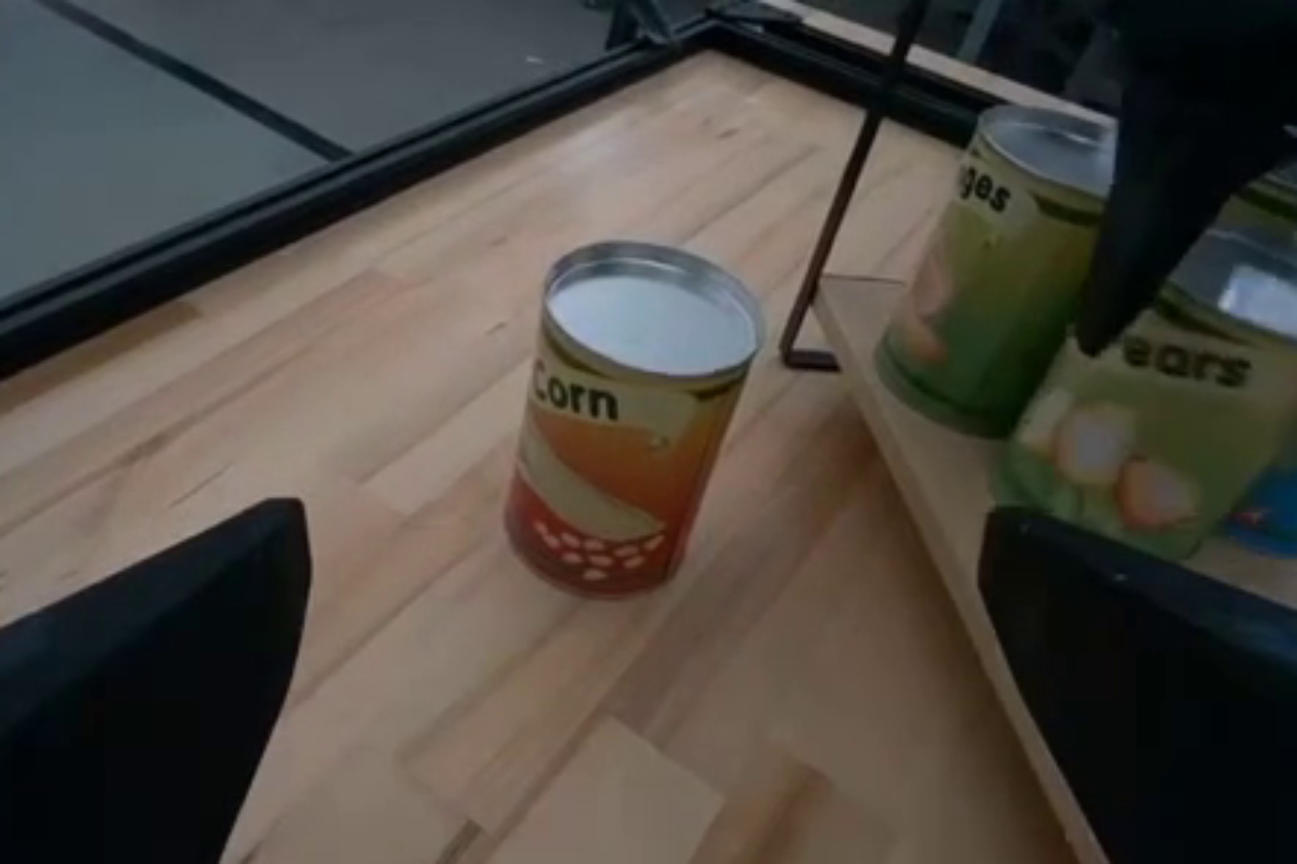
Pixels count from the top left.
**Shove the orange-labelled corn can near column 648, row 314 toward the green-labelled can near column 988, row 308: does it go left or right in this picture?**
right

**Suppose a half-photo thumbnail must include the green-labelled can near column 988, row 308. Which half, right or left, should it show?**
right

